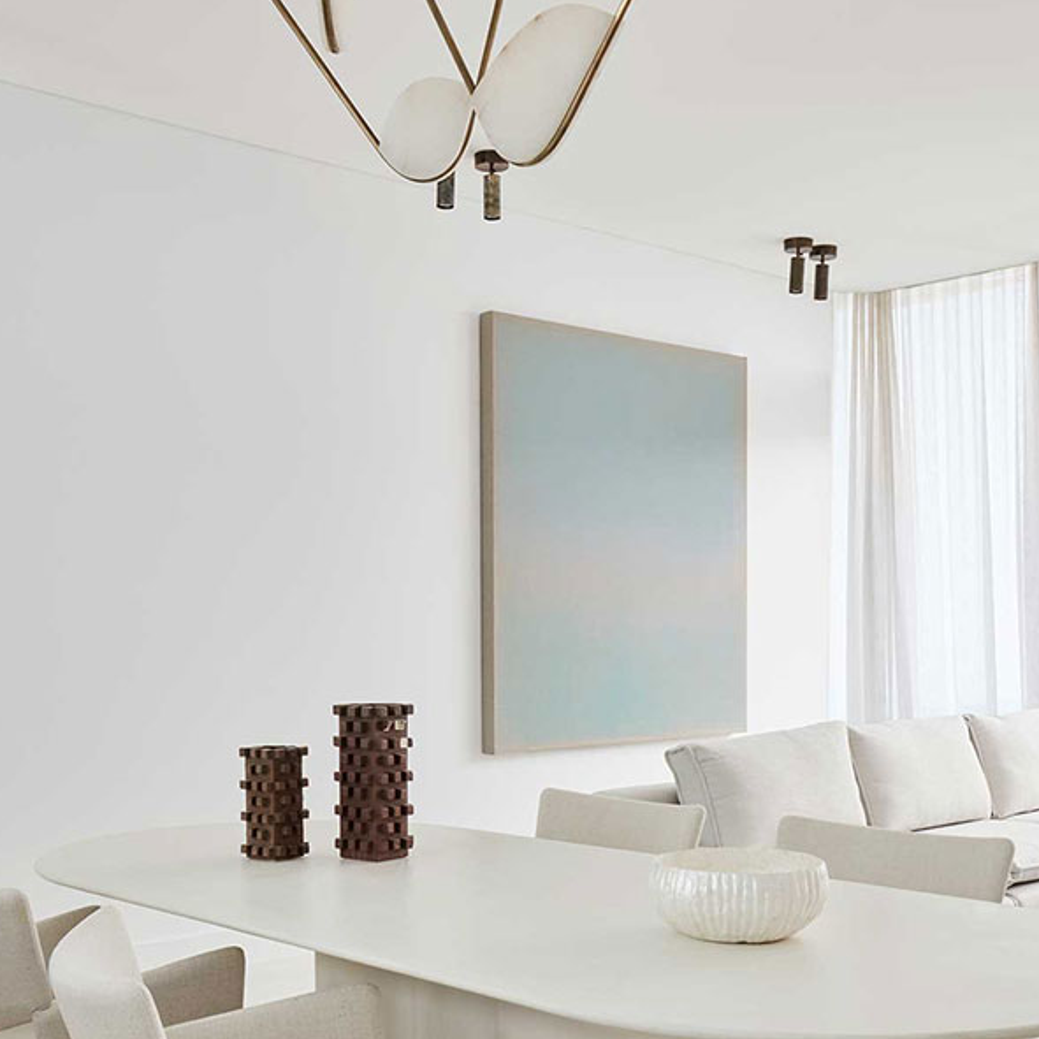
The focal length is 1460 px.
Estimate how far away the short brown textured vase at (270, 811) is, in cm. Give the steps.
Opposite edges: (273, 744), (275, 863)
Real size: about 23.0 cm
Size in pixels = sqrt((275 - 273)^2 + (863 - 744)^2) = 119 px
Depth = focal length * real size / size in pixels = 1460 * 23.0 / 119 = 282.2 cm
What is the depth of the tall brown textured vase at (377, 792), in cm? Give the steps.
Opposite edges: (373, 703), (372, 863)
Real size: about 30.8 cm
Size in pixels = sqrt((373 - 372)^2 + (863 - 703)^2) = 160 px
Depth = focal length * real size / size in pixels = 1460 * 30.8 / 160 = 281.1 cm
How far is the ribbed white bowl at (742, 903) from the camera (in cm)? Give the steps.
Opposite edges: (656, 896), (827, 896)
Real size: about 23.9 cm
Size in pixels = 827 - 656 = 171 px
Depth = focal length * real size / size in pixels = 1460 * 23.9 / 171 = 204.1 cm
